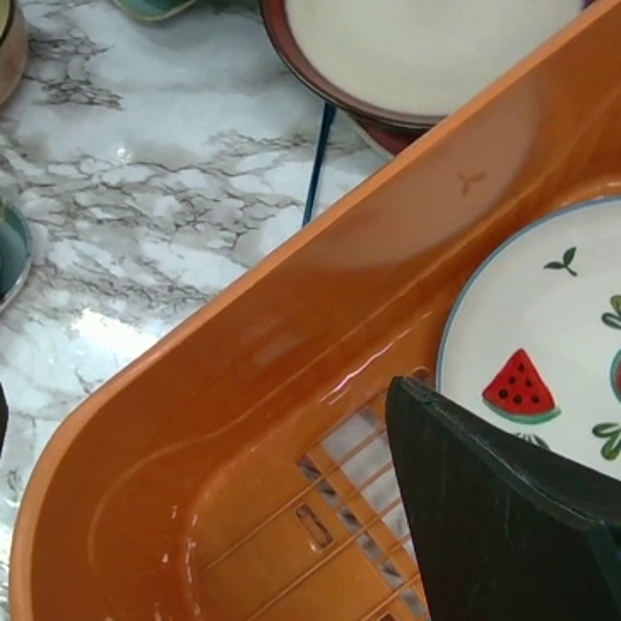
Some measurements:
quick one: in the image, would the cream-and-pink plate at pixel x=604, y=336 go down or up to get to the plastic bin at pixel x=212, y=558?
down
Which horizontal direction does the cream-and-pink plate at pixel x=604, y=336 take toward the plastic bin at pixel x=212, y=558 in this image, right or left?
left
